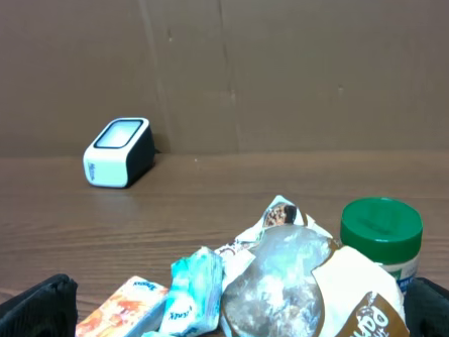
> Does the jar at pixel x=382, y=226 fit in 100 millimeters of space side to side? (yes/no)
yes
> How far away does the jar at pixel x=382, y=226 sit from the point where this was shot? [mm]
271 millimeters
